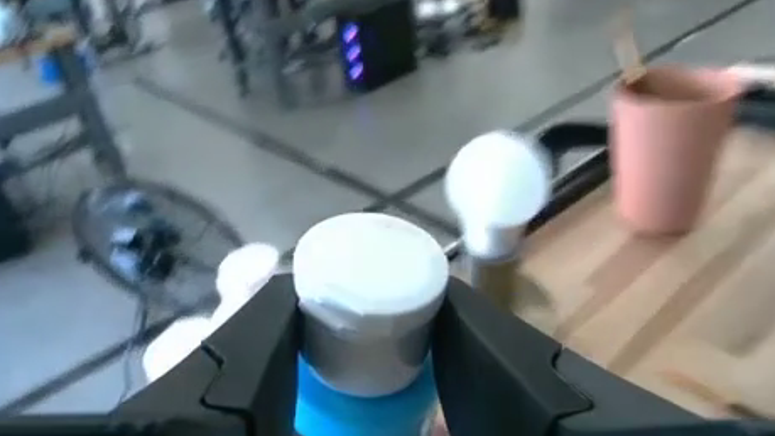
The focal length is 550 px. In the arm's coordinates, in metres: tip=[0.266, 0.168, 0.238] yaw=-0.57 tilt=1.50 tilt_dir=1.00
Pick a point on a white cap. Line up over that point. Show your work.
White cap: at (363, 284)
Spot straight below the gripper: (363, 307)
Error right in the image ≈ 0.000 m
Error up in the image ≈ -0.014 m (measured in the arm's xy plane; from this camera angle, the point appears above the landing spot)
Image right, in the arm's axes = (cos(yaw), sin(yaw)) = (cos(-0.57), sin(-0.57)) = (0.842, -0.540)
Image up, in the arm's axes = (-sin(yaw), cos(yaw)) = (0.540, 0.842)
Move = error right · image right + error up · image up = 0.000 · (0.842, -0.540) + (-0.014) · (0.540, 0.842) = (-0.008, -0.012) m
New position = tip + move = (0.266, 0.168) + (-0.008, -0.012) = (0.258, 0.156) m
Distance to move = √((-0.008)² + (-0.012)²) = 0.014 m
Already lined up (within 0.02 m)? 0.014 < 0.02, so yes
